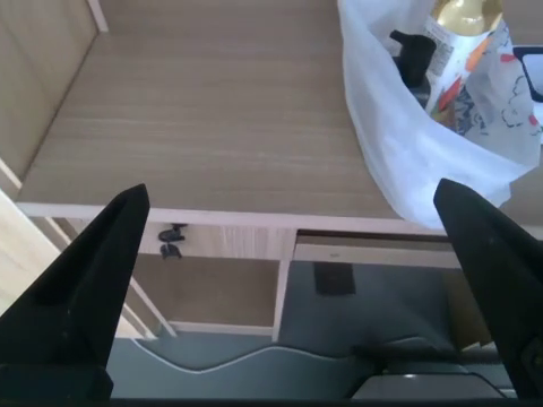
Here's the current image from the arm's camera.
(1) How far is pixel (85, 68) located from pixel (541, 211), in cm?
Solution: roughly 61.4 cm
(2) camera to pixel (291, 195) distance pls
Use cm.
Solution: I'd say 42.1 cm.
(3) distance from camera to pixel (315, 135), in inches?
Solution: About 18.8 in from the camera.
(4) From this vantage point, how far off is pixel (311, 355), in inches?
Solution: 39.7 in.
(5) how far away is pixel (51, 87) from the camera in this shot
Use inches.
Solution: It's about 18.7 in away.
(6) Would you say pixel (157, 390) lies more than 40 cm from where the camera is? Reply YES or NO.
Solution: YES.
